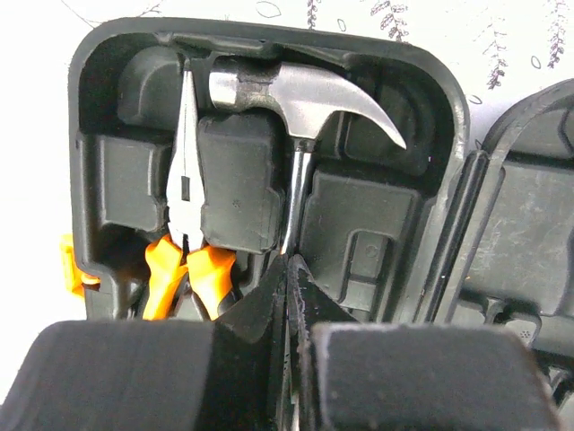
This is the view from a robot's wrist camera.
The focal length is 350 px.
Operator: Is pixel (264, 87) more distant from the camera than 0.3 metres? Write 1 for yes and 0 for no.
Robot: 0
